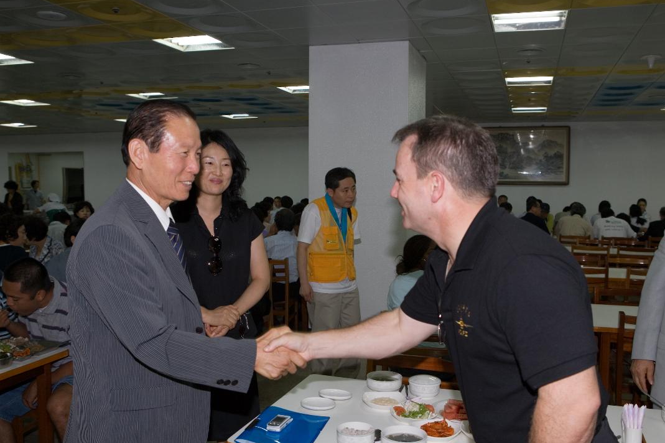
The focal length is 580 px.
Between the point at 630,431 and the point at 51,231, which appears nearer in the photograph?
the point at 630,431

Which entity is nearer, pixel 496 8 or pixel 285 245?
pixel 496 8

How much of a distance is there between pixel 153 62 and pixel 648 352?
6.51 metres

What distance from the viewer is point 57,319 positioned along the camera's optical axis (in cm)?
328

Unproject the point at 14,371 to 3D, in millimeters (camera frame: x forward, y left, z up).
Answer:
(2809, 1536, -723)

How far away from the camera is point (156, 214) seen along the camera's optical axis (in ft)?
5.82

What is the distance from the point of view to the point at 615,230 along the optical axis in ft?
32.8

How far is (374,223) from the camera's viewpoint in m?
6.23

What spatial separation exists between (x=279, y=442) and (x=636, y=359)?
183 centimetres

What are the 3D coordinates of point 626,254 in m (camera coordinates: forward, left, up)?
(7.25, -3.70, -0.41)

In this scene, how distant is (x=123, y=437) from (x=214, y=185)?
128 centimetres

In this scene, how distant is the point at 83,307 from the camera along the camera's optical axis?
1.59m

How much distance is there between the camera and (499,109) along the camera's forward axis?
1163 centimetres

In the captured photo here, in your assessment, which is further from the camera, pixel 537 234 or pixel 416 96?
pixel 416 96

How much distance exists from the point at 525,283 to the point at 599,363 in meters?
2.70

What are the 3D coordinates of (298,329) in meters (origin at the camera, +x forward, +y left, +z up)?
(6.62, 0.38, -1.23)

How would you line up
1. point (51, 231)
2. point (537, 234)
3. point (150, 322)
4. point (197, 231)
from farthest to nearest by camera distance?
point (51, 231) → point (197, 231) → point (150, 322) → point (537, 234)

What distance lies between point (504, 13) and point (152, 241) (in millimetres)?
4648

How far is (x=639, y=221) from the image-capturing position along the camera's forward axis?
12.0 metres

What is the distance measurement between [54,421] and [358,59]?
458cm

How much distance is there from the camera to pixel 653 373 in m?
2.75

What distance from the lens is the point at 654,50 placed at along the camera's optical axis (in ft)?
21.5

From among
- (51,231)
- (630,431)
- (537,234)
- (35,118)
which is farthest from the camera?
(35,118)
